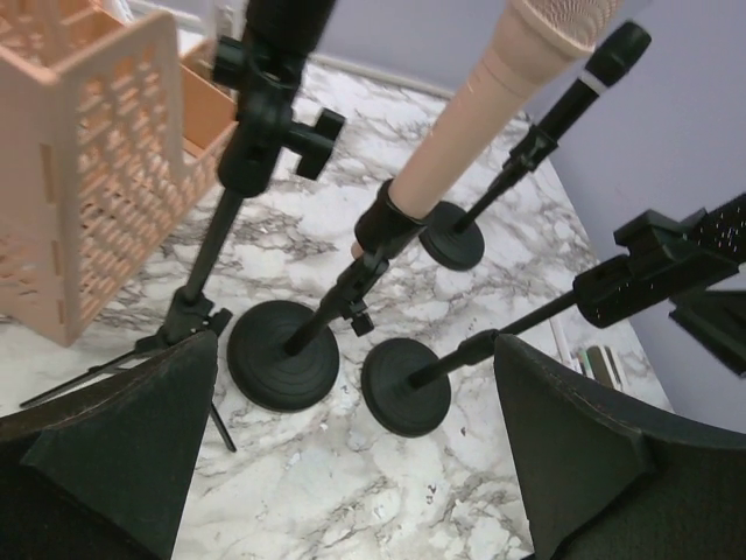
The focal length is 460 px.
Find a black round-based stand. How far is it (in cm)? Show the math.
Pixel: (408, 411)
Edges: (383, 343), (427, 432)
Apparent size = √((427 − 383)² + (432 − 343)²) = 99 px
Real size ≈ 10.5 cm
Distance = focal length × real size ÷ apparent size = 460 × 10.5 ÷ 99 = 48.8 cm
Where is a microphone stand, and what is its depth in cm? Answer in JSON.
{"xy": [451, 239], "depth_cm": 63.8}
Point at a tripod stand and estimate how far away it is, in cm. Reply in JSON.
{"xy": [262, 64], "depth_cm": 16.7}
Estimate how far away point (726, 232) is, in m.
0.272
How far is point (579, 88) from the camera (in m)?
0.514
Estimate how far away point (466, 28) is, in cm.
75.7
